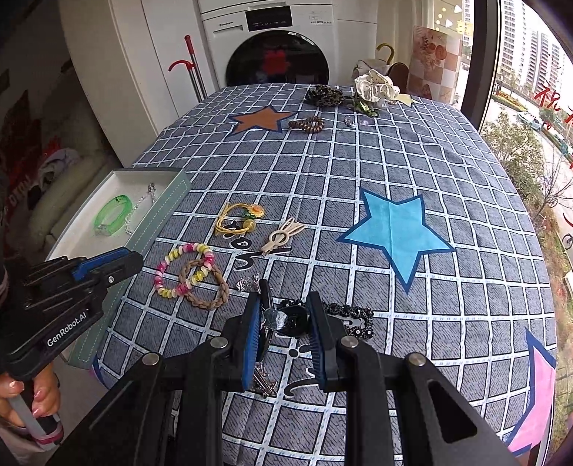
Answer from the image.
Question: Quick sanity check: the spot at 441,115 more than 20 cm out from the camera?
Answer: yes

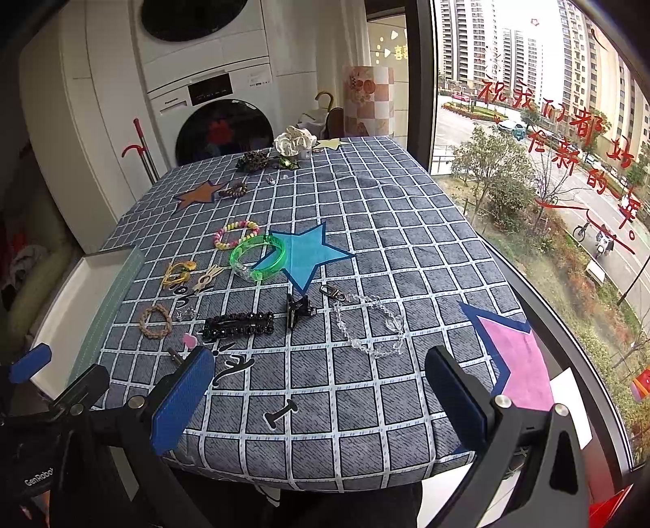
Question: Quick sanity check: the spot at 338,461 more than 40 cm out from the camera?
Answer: no

